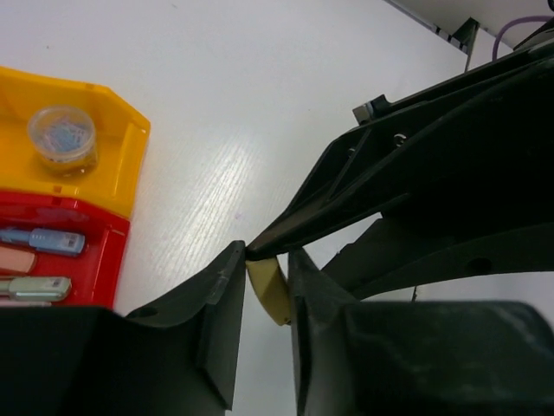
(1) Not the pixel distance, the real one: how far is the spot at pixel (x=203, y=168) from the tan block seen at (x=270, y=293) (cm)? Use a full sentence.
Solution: Between the spot at pixel (x=203, y=168) and the tan block seen at (x=270, y=293), the distance is 30.6cm.
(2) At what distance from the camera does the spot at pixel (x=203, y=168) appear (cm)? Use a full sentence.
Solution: The distance between the lens and the spot at pixel (x=203, y=168) is 42.0cm.
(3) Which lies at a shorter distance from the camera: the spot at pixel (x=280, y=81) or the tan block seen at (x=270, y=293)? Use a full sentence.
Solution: Between the tan block seen at (x=270, y=293) and the spot at pixel (x=280, y=81), the nearer to the camera turns out to be the tan block seen at (x=270, y=293).
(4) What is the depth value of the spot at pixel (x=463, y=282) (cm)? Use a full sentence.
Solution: Along the camera's viewing axis, the spot at pixel (x=463, y=282) is 48.3cm out.
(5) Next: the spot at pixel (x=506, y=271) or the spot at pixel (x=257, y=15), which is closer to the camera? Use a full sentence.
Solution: In the depth comparison of the spot at pixel (x=506, y=271) and the spot at pixel (x=257, y=15), the closer one is the spot at pixel (x=506, y=271).
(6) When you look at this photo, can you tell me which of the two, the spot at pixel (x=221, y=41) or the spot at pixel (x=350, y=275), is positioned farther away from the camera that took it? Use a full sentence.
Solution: Of the spot at pixel (x=221, y=41) and the spot at pixel (x=350, y=275), the more remote from the camera is the spot at pixel (x=221, y=41).
